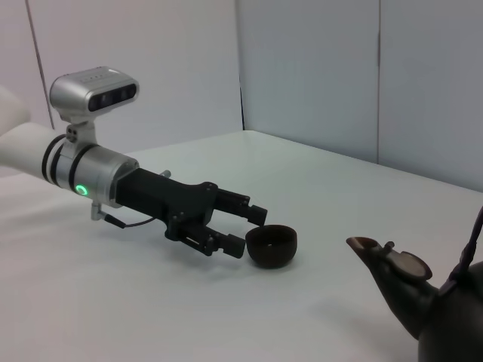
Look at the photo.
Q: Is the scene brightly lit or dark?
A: Brightly lit
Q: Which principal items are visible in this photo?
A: Robot arm, gripper, camera, bowl, table, partitions
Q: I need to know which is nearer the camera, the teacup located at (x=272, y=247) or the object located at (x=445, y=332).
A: The object located at (x=445, y=332).
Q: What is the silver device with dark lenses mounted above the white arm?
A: A camera
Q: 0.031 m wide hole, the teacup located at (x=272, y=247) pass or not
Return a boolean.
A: False
